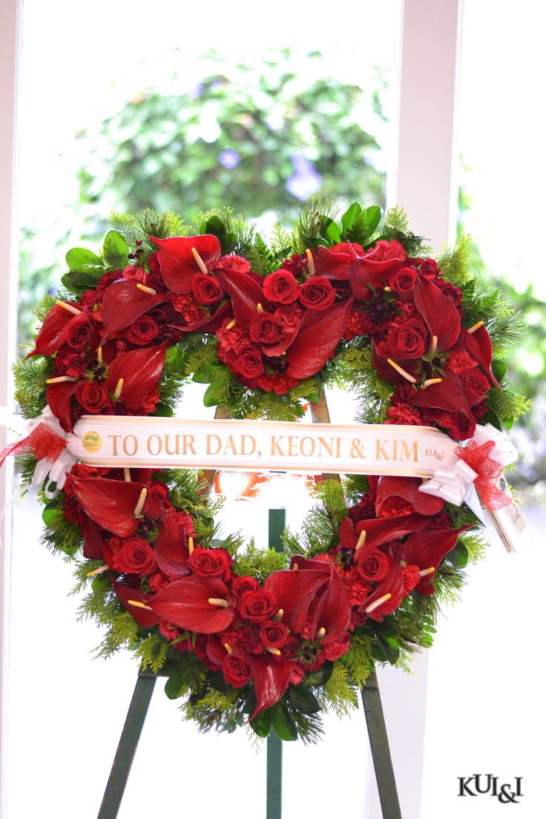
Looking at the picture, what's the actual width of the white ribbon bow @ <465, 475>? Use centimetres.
Roughly 12.8 centimetres.
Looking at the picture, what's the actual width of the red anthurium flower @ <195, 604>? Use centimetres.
Roughly 7.3 centimetres.
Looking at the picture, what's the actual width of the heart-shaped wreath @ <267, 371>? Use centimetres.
Roughly 71.8 centimetres.
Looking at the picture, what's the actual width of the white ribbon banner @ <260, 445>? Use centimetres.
Roughly 6.3 centimetres.
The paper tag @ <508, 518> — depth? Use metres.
Around 1.553 metres.
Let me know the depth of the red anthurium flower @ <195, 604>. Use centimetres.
Close to 145.7 centimetres.
